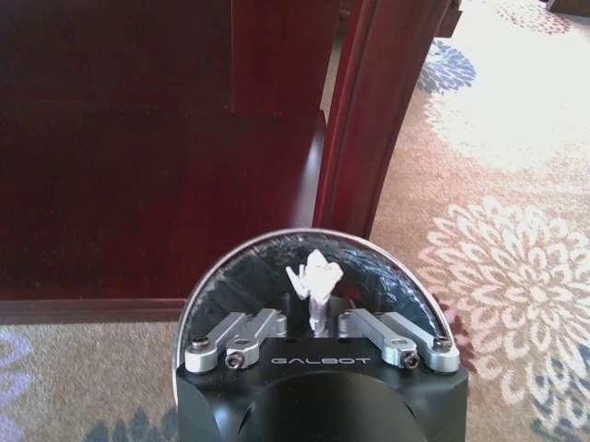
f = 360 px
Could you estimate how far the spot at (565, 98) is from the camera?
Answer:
110.5 cm.
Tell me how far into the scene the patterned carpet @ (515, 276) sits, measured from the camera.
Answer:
67.4 cm.
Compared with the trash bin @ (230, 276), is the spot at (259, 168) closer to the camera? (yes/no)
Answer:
No.
